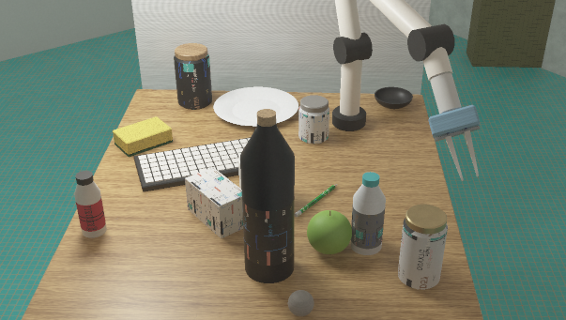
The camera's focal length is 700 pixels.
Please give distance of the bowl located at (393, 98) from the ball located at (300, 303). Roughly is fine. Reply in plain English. Looks like 0.8 metres.
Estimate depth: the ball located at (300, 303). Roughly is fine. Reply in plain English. About 1.1 metres from the camera.
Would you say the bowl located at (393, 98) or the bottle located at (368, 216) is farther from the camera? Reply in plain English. The bowl is further.
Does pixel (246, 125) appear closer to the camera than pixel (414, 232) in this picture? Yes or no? No.
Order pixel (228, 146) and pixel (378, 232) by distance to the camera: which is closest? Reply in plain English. Pixel (378, 232), by the look of it.
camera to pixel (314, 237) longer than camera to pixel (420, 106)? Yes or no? No.
